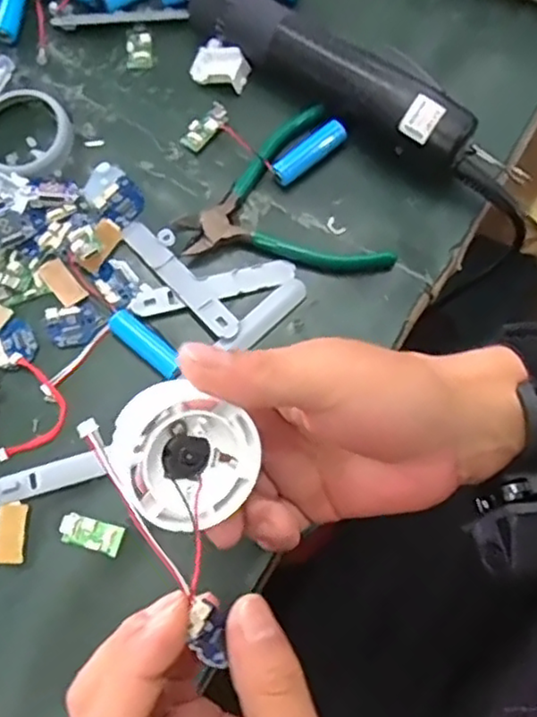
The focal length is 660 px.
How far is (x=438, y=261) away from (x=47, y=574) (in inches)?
11.03

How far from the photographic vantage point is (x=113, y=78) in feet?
1.397

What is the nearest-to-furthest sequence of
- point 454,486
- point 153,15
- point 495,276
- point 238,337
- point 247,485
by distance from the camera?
point 247,485 → point 454,486 → point 238,337 → point 153,15 → point 495,276

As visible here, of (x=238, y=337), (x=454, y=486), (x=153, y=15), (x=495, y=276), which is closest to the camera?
(x=454, y=486)

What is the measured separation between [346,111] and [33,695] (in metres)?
0.365

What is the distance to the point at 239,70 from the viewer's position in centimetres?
42.2

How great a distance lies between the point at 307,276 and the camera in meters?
0.388

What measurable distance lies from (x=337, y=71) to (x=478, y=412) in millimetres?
226

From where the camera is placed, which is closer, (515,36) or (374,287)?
(374,287)

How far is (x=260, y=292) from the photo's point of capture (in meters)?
0.383

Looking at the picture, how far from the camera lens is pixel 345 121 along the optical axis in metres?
0.403

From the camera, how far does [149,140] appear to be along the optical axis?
412 millimetres

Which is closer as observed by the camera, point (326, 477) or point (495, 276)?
point (326, 477)

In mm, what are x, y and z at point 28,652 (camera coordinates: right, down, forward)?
(-123, 150, 331)

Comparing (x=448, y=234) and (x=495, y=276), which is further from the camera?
(x=495, y=276)

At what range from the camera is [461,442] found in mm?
283

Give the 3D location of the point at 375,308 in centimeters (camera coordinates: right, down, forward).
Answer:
(6.2, -2.9, 38.6)

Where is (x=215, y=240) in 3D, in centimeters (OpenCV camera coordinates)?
(-3.1, -6.9, 38.7)

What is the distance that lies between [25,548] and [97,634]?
0.059 meters

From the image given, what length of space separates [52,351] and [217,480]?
0.161 m

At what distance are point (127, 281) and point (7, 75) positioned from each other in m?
0.158

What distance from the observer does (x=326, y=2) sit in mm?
447

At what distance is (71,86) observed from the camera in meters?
0.421
